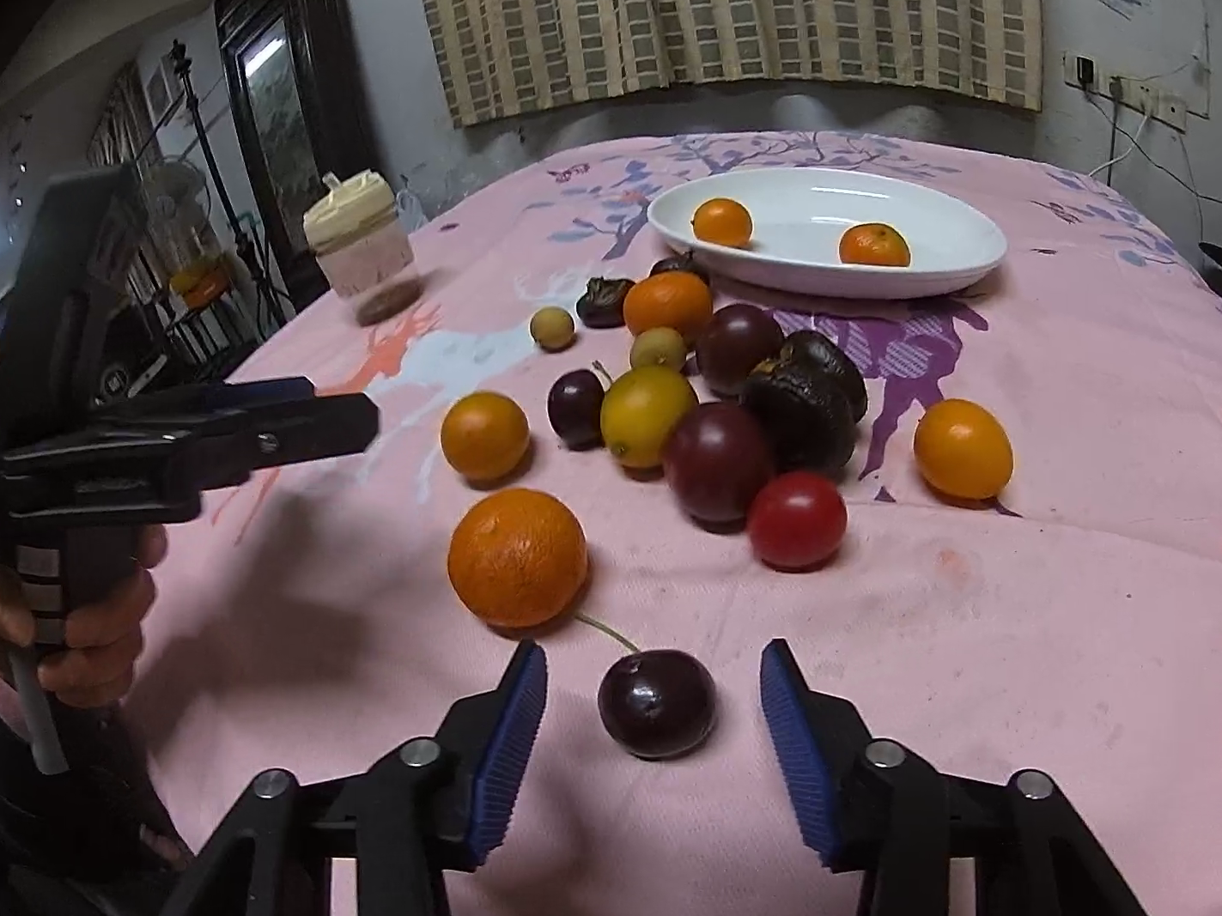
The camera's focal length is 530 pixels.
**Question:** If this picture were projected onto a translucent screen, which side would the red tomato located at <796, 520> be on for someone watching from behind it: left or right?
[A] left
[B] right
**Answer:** A

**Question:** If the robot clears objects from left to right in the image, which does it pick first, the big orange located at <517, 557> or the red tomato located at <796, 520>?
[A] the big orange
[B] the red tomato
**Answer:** A

